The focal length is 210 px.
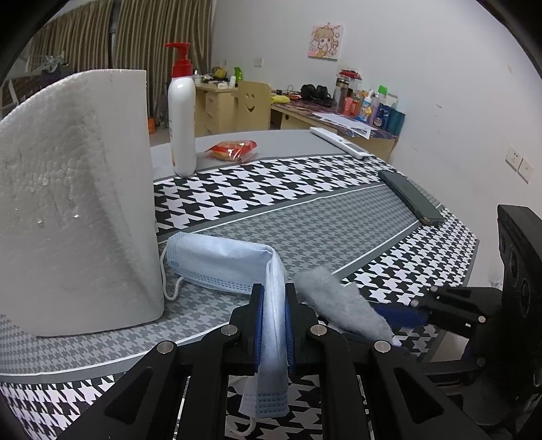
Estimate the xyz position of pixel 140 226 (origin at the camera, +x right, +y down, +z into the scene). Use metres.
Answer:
(-0.083, -0.006, 0.112)

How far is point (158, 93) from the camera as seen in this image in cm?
237.0

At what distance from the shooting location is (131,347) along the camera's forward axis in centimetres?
11.1

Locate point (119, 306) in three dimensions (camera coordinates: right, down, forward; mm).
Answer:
(-97, 45, 100)

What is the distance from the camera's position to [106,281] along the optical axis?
8.3 cm

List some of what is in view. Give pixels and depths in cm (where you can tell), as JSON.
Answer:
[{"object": "snack packet", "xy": [234, 150], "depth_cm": 31.3}, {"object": "foam block", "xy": [78, 202]}]

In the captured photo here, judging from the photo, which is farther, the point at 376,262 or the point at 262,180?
the point at 262,180

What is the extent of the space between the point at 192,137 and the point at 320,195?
0.641 feet

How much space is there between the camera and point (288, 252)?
0.202 m

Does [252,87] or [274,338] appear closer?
[274,338]

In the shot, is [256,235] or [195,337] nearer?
[195,337]

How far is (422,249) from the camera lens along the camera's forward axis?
0.236 meters

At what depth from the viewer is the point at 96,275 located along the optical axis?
7.7 cm

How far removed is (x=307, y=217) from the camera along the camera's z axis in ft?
0.803

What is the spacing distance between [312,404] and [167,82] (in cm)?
378.4

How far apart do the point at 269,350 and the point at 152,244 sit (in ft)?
0.397

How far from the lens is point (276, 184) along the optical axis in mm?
289

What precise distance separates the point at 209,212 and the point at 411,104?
3.866 ft
